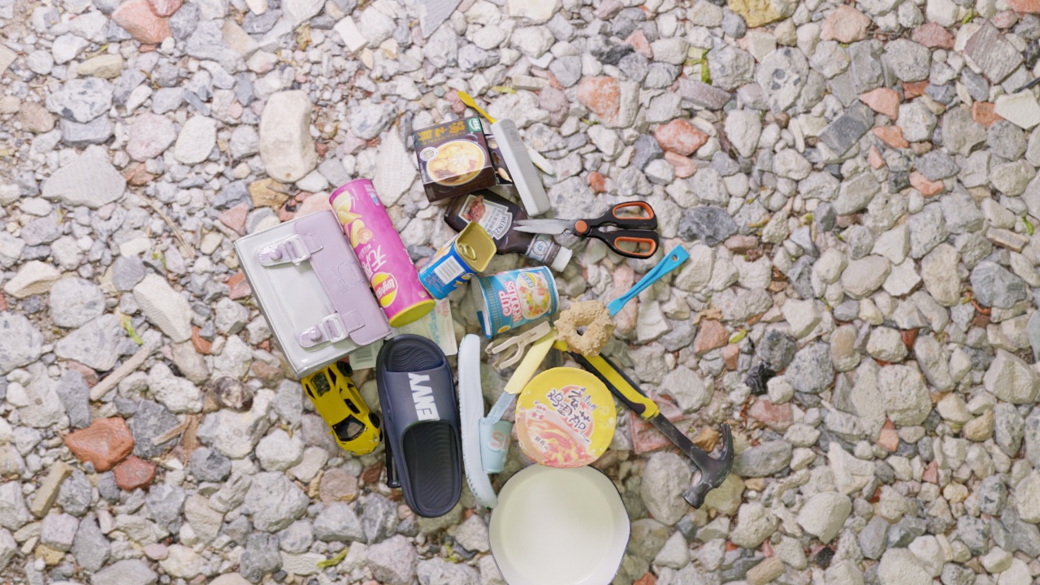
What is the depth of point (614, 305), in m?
1.08
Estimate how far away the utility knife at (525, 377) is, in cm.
104.8
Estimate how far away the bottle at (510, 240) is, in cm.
110.8
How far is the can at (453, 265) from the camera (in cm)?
105.3
